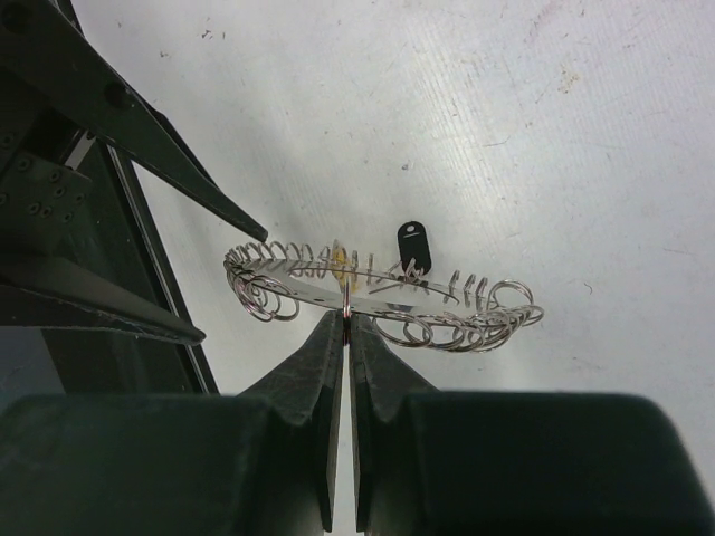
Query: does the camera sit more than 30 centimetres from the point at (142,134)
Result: no
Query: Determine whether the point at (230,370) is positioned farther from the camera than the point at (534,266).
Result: yes
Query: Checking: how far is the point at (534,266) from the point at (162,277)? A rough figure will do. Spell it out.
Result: thirty-one centimetres
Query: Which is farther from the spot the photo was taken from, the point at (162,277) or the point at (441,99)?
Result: the point at (162,277)
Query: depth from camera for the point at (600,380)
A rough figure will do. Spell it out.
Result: thirty-two centimetres
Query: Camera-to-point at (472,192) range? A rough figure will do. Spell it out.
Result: thirty-three centimetres
